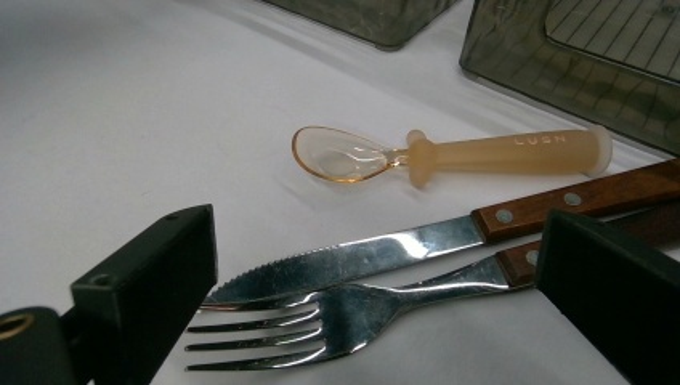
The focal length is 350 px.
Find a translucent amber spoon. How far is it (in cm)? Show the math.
Location: (339, 156)
Opposite edges: (295, 157), (610, 157)
Apparent size = 610 - 295 = 315 px
Actual size ≈ 13.3 cm
Depth = focal length * actual size / apparent size = 350 * 13.3 / 315 = 14.8 cm
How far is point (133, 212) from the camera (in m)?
0.152
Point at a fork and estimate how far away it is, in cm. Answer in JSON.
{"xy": [358, 308], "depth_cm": 11.8}
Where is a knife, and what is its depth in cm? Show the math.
Location: (619, 193)
Opposite edges: (440, 221), (448, 252)
Apparent size = sqrt((448 - 440)^2 + (252 - 221)^2) = 32 px
Actual size ≈ 1.3 cm
Depth = focal length * actual size / apparent size = 350 * 1.3 / 32 = 14.2 cm
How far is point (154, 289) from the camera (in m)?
0.062
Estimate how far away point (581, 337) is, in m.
0.110
